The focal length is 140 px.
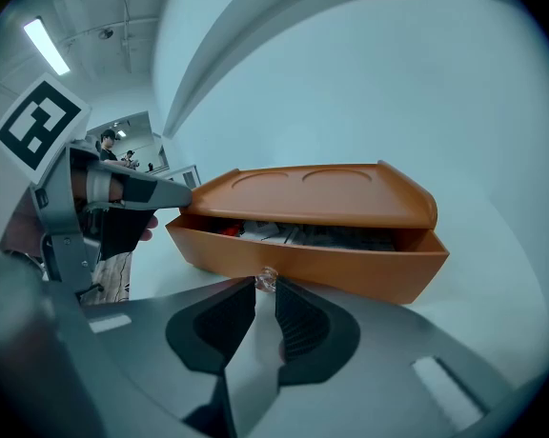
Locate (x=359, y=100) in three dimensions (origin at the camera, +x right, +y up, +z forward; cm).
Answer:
(25.0, 33.6, 29.9)

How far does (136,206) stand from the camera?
0.293 ft

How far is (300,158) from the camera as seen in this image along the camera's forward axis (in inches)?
21.87

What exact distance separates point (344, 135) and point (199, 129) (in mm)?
1348

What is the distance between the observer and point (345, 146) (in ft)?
1.332

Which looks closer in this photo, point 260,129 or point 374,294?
point 374,294

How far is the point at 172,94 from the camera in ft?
2.967

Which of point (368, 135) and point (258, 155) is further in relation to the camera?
point (258, 155)

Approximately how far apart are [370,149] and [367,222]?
39.3 cm

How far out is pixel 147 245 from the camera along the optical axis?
21.3cm

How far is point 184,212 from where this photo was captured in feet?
0.484

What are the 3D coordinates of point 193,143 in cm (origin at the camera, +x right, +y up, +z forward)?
(-94.4, 87.6, 140.2)

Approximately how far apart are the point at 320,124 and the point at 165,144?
3511mm

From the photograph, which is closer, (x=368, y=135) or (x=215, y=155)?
(x=368, y=135)

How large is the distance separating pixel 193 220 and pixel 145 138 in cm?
574.6

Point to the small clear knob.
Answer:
[265, 278]

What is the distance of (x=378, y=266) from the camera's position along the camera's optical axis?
0.292ft

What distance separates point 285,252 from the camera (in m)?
0.108
